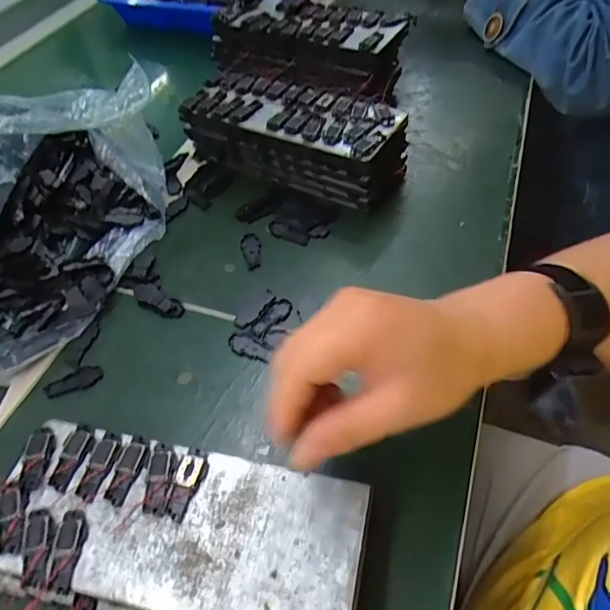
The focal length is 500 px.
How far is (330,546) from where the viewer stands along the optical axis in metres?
0.248

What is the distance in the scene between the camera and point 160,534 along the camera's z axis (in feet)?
0.837

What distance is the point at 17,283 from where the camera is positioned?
0.412 metres

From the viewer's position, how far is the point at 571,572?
0.295 metres

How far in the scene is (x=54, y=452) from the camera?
0.943 feet

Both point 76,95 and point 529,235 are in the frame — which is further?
point 529,235

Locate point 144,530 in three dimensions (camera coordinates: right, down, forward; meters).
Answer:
(-0.083, 0.116, 0.258)

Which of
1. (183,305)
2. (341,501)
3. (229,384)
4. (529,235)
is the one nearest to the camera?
(341,501)

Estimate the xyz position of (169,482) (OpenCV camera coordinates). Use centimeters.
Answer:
(-7.3, 9.5, 26.9)

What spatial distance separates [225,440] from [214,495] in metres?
0.053

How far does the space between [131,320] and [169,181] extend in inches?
6.78

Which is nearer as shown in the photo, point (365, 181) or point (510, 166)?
point (365, 181)

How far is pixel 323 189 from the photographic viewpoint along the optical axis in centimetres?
44.8

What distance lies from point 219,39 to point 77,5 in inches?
13.72

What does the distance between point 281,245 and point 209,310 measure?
0.087 metres

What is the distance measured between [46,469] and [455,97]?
50.0cm

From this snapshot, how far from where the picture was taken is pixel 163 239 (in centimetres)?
43.8

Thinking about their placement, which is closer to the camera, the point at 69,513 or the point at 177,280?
the point at 69,513

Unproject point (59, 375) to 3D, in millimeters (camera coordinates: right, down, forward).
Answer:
(-174, 50, 355)

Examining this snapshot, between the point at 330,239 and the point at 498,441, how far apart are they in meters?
0.253

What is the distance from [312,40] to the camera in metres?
0.511

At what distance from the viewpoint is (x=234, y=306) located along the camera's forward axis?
38.6 centimetres

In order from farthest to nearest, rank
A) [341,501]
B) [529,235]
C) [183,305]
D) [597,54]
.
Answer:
[529,235] → [597,54] → [183,305] → [341,501]
